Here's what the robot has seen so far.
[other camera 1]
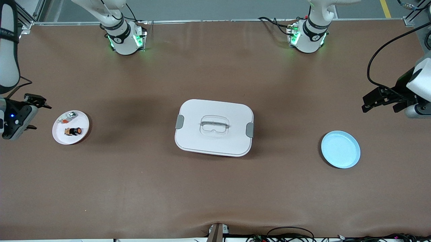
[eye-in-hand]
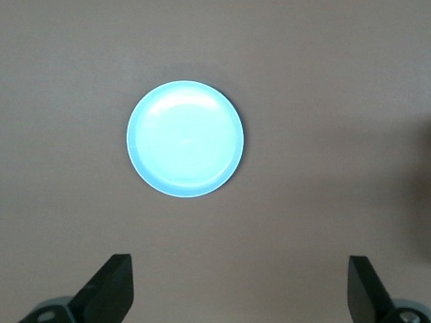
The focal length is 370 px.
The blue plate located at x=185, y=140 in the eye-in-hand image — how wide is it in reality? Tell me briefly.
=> Looks like 18.7 centimetres.
